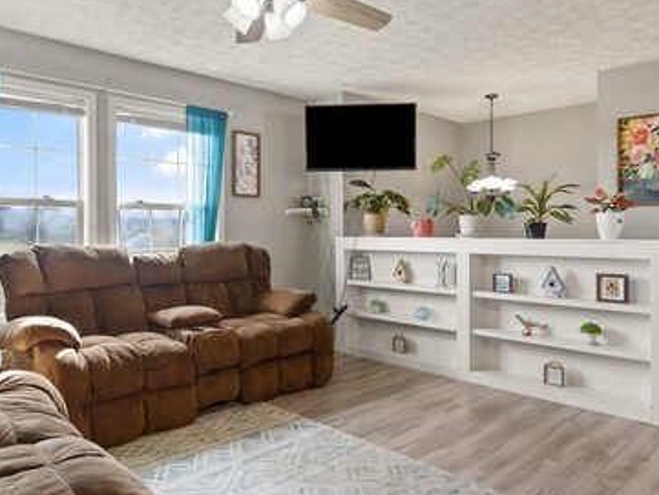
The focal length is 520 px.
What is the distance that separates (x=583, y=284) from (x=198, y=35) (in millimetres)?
3231

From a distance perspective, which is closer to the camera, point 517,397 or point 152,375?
point 152,375

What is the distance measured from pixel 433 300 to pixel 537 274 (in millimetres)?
960

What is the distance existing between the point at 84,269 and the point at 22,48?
1621 mm

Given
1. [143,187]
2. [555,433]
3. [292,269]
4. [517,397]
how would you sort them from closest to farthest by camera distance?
[555,433] < [517,397] < [143,187] < [292,269]

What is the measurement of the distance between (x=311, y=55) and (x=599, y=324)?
293 cm

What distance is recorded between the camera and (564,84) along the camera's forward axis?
4872mm

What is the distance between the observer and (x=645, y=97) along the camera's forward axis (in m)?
4.07

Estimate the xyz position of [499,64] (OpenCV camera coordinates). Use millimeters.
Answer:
(1435, -1540, 4288)

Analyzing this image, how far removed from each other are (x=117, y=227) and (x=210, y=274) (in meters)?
0.84

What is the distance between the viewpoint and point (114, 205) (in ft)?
13.7

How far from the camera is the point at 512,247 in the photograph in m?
3.85

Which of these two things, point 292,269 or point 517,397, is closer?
point 517,397

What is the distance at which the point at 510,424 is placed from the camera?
3200 millimetres

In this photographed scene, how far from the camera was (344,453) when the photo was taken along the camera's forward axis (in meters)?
2.80

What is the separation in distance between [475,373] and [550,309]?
2.55ft

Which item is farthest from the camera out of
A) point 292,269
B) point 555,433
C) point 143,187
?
point 292,269

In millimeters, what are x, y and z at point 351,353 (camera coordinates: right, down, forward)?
(222, 1038, 5109)

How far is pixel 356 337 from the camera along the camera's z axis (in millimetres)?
5100

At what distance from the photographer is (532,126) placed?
20.0ft

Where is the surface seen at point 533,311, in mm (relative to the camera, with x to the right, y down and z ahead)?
(1546, 480, 3866)

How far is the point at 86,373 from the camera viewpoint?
2909mm

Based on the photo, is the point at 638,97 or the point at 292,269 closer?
the point at 638,97
